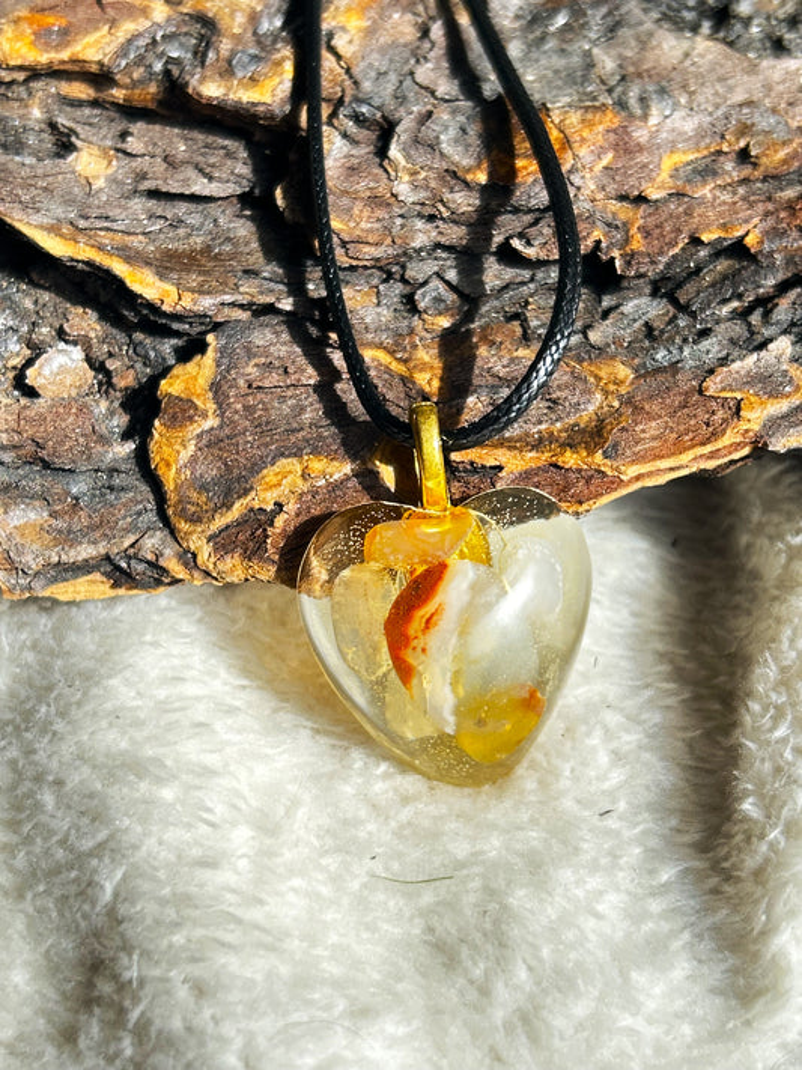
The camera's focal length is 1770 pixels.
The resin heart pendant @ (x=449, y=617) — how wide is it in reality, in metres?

0.023 m

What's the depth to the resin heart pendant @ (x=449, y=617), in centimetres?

14.3 cm

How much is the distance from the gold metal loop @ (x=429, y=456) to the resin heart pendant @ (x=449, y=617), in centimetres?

1.3 cm

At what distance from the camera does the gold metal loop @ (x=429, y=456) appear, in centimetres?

14.3 cm

